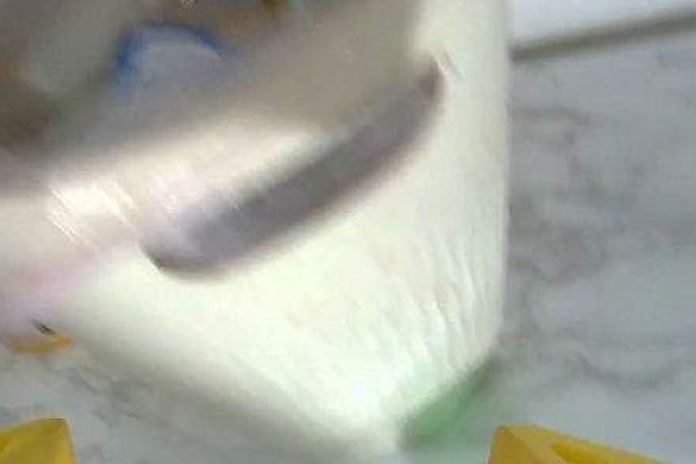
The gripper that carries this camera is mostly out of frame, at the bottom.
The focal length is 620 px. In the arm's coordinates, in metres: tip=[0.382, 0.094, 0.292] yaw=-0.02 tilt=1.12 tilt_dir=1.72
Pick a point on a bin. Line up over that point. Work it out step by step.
Bin: pixel (324, 272)
Going straight down, the gripper lands: below the image
Error right in the image ~ -0.007 m
Error up in the image ~ 0.069 m
Image right, in the arm's axes = (cos(yaw), sin(yaw)) = (cos(-0.02), sin(-0.02)) = (1.000, -0.020)
Image up, in the arm's axes = (-sin(yaw), cos(yaw)) = (0.020, 1.000)
Move = error right * image right + error up * image up = -0.007 * (1.000, -0.020) + 0.069 * (0.020, 1.000) = (-0.006, 0.069) m
Target = tip + move = (0.382, 0.094) + (-0.006, 0.069) = (0.376, 0.163) m
Distance to move = sqrt((-0.006)**2 + 0.069**2) = 0.069 m
Lined up already (within 0.02 m)? 0.069 >= 0.02, so no
